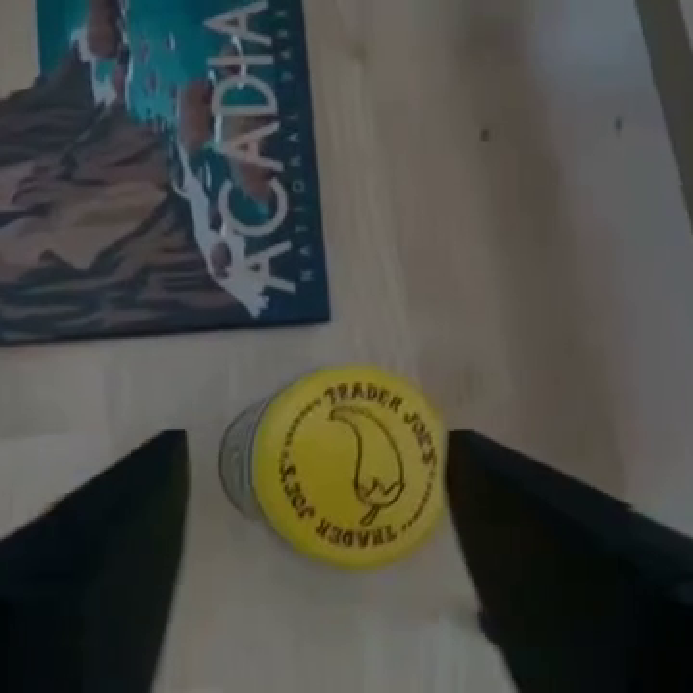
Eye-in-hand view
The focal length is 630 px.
Side of the yellow-lidded jar at (355,464) with respect to the end effector: left or right?
Right

how much further forward from the fingertips to the yellow-lidded jar at (355,464)
(Unit: meters)
Roughly 0.028 meters

